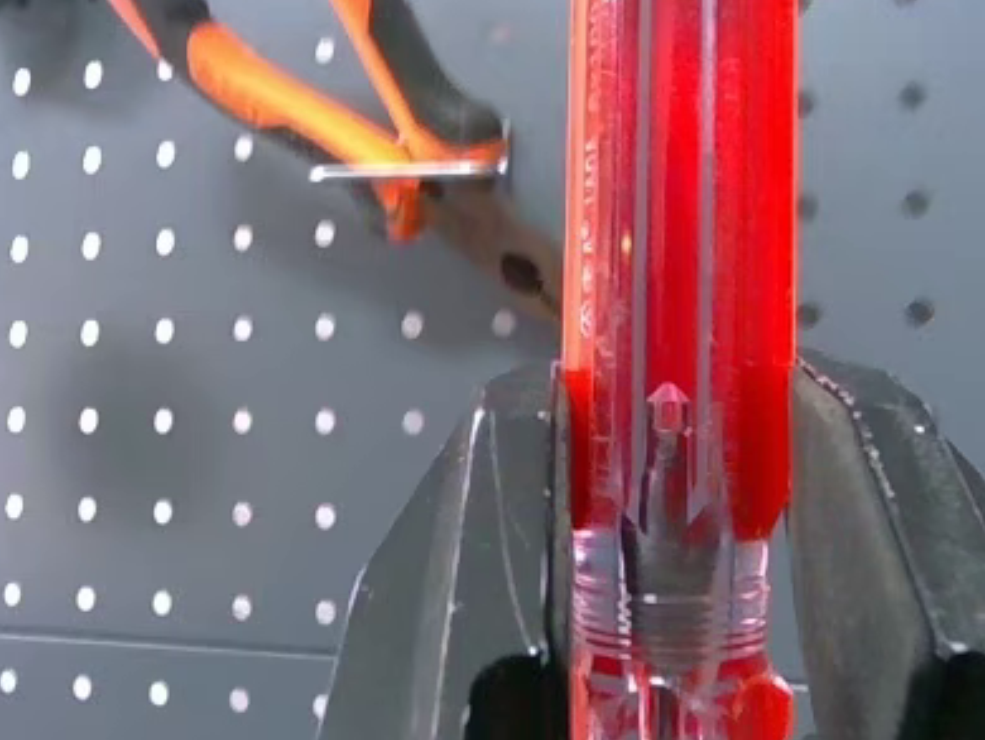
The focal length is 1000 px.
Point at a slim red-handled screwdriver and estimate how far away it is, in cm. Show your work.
Pixel: (683, 122)
Edge pixels: (563, 371), (788, 373)
Size in the image = sqrt((788 - 563)^2 + (373 - 371)^2) = 225 px
Physical size: about 2.3 cm
Distance = focal length * physical size / size in the image = 1000 * 2.3 / 225 = 10.2 cm
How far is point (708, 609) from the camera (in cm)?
9.8
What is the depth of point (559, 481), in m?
0.08
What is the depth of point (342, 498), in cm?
25.3
